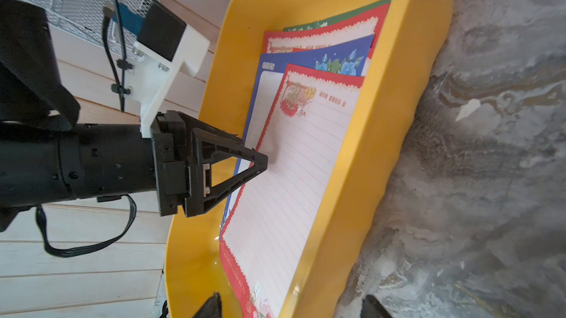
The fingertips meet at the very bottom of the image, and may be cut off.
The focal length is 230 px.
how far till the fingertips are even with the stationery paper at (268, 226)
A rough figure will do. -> 13 cm
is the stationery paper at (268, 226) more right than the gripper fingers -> no
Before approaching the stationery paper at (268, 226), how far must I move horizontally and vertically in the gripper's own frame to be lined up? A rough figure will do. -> left 3 cm, down 6 cm
